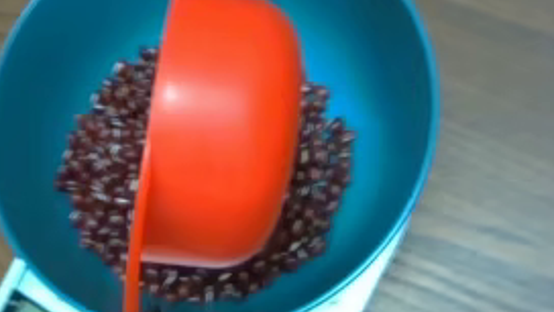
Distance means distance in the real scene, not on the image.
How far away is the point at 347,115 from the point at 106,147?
0.344 ft

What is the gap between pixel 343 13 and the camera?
0.919ft

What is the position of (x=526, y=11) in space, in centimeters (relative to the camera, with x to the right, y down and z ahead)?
(11.7, -7.0, 34.8)

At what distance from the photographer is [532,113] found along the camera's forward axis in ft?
1.086

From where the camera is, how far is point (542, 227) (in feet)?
1.032

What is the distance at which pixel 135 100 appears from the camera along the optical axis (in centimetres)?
29.2

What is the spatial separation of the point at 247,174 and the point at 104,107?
0.183 metres

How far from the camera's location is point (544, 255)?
1.020ft

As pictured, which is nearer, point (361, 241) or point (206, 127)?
point (206, 127)

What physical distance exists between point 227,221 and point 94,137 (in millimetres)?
172

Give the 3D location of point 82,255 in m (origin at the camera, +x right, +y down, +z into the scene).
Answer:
(-0.080, 0.041, 0.264)

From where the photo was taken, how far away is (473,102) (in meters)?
0.335

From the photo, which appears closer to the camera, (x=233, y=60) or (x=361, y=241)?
(x=233, y=60)

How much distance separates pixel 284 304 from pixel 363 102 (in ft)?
0.307

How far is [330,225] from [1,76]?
0.481 feet

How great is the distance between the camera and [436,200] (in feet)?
1.057

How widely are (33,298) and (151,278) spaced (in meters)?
0.078

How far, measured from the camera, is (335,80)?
29.8 centimetres

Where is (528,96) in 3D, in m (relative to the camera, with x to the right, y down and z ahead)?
(0.113, -0.027, 0.334)

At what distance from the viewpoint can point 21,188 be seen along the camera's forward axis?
253mm

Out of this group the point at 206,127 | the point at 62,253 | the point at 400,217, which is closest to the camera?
the point at 206,127

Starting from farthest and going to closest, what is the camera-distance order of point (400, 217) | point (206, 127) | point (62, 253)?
point (62, 253) → point (400, 217) → point (206, 127)
